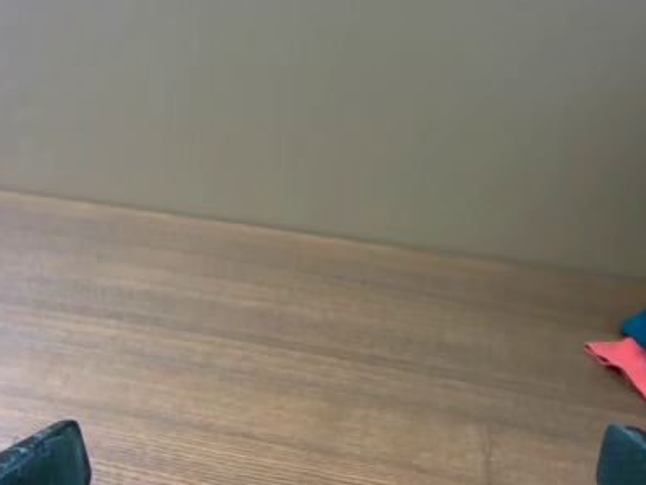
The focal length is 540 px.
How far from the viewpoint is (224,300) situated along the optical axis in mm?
490

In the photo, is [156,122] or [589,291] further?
[156,122]

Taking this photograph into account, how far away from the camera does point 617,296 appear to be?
1.823 feet

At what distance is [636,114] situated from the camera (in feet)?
1.688

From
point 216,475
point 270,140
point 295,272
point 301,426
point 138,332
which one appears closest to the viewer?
point 216,475

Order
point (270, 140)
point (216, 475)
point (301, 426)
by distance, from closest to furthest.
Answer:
point (216, 475) → point (301, 426) → point (270, 140)

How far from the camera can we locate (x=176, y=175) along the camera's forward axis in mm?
633

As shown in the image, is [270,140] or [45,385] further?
[270,140]

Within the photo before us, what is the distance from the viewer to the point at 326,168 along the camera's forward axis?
59.7cm

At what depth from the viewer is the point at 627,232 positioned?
0.568 m

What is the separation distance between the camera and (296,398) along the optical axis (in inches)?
14.89

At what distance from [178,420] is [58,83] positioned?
1.427 feet

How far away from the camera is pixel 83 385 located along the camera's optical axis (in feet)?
1.236

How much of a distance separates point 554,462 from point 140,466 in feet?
0.859

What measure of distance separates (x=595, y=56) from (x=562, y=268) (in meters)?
0.233

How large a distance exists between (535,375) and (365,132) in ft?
0.980

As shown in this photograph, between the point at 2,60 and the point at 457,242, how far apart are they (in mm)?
545

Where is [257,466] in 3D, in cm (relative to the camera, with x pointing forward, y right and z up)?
(32.3, -3.9, -13.6)

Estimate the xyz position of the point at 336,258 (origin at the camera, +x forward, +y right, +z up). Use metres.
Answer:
(0.584, 0.015, -0.018)

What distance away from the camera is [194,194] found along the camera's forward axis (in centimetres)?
64.1

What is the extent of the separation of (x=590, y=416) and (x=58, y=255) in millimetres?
501

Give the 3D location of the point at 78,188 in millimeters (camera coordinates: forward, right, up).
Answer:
(665, -295, 65)

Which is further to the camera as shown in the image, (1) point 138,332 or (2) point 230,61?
(2) point 230,61
